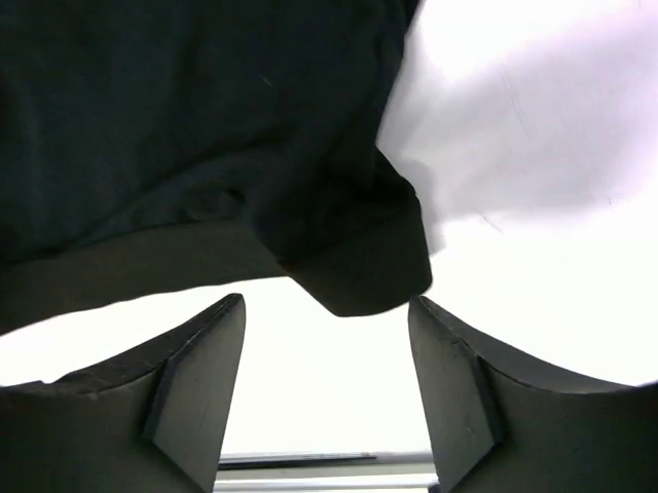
[INFO] pixel (x=465, y=217) range from camera: 6.8 in.
[INFO] pixel (x=376, y=470) range from camera: 11.7 in.
[INFO] pixel (x=336, y=68) range from camera: 5.9 in.
[INFO] pixel (x=221, y=184) range from camera: 7.3 in.
[INFO] pixel (x=584, y=70) range from camera: 5.3 in.
[INFO] pixel (x=17, y=106) range from camera: 7.4 in.
[INFO] pixel (x=177, y=229) depth: 8.3 in.
